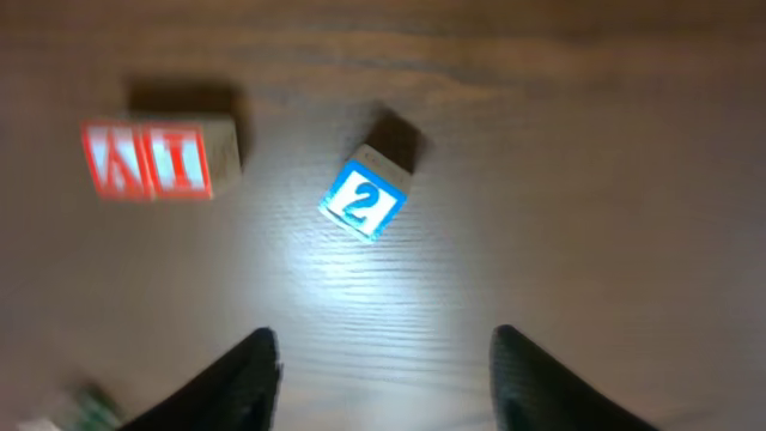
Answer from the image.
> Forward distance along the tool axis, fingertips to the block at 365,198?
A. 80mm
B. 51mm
A.
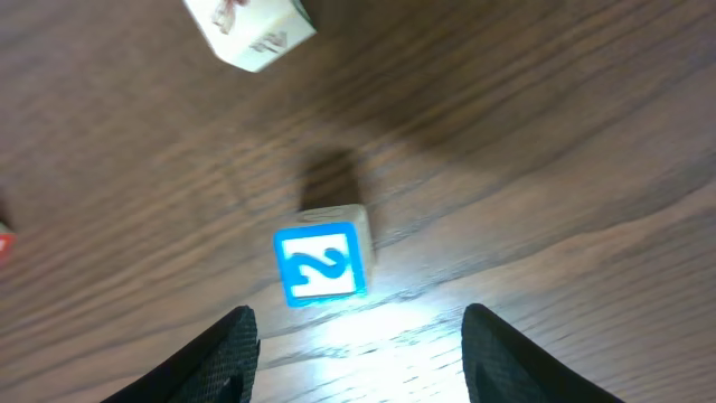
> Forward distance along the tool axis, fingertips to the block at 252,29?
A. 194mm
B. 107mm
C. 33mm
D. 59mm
D.
